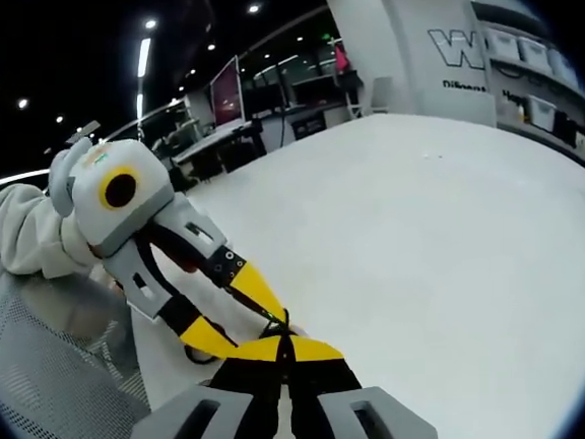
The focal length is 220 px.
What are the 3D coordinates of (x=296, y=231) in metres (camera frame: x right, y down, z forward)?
(0.005, 0.015, 0.274)

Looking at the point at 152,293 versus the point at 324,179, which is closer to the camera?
the point at 152,293

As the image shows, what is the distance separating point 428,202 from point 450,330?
0.19 metres

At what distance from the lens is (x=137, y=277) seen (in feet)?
0.38

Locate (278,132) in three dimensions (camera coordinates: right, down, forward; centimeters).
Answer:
(-13.2, -86.9, 202.3)

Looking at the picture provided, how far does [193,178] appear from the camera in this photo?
3.32 meters

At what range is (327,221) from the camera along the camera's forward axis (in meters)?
0.28

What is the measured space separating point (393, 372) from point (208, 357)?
14.8 centimetres

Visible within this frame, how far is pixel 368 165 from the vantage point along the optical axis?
39.8 cm

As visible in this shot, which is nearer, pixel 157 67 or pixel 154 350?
pixel 154 350

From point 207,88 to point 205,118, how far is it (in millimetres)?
653

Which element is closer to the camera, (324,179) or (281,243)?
(281,243)

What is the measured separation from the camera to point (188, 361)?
0.475 ft

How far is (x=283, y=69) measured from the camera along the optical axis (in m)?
3.12

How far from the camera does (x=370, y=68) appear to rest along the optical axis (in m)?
1.79

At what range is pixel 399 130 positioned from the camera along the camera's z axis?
596 millimetres

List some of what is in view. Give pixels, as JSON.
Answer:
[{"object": "thin black rubber ring", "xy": [278, 327]}]

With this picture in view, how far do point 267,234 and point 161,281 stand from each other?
0.569 ft
